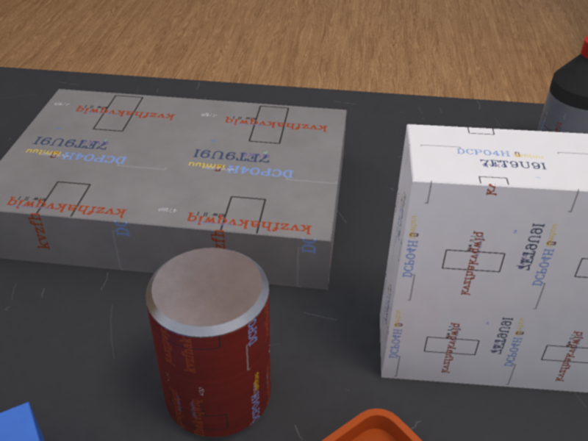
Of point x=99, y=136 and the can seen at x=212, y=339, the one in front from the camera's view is the can seen at x=212, y=339.
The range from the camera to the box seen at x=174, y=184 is 0.563 m.
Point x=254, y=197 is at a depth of 0.550 m.
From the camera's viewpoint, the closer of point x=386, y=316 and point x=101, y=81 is point x=386, y=316.
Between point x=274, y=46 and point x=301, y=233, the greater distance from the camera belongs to point x=274, y=46.
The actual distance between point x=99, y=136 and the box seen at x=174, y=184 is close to 0.109 m.
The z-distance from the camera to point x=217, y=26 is 2.458 m.
